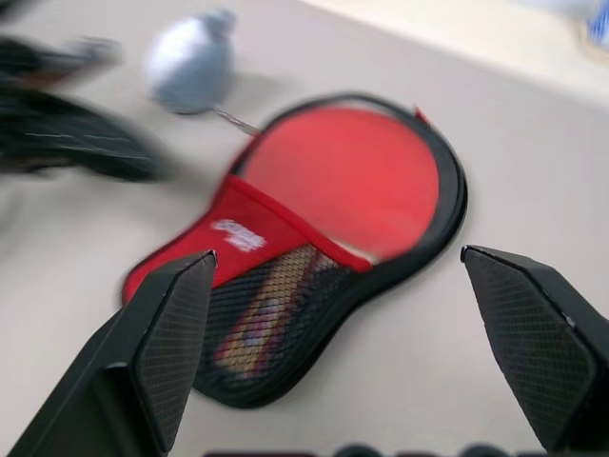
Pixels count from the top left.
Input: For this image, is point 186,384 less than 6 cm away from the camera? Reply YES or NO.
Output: NO.
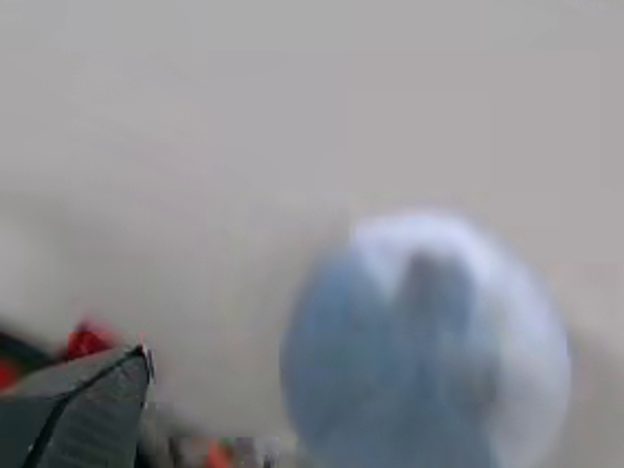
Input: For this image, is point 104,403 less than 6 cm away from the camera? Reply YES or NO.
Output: NO.
